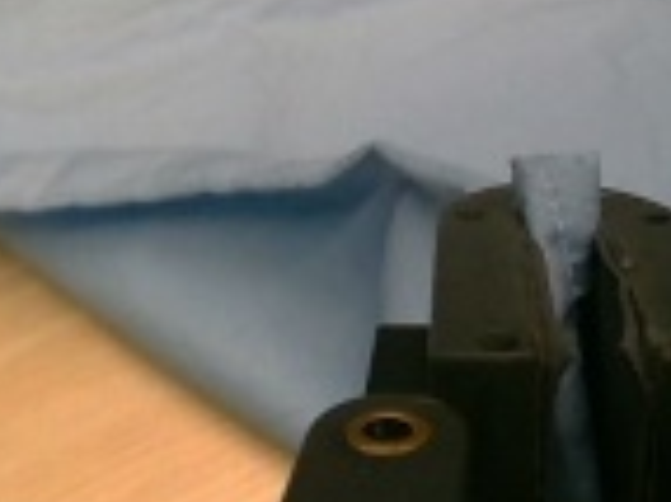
[request] Tell me: point [124, 476] or point [588, 443], which is nearer the camera?
[reply] point [588, 443]
[request] Tell me: point [68, 77] or point [236, 293], which is nearer the camera?
[reply] point [236, 293]
[request] Tell me: point [612, 466] or point [86, 82], which is nearer the camera?
[reply] point [612, 466]
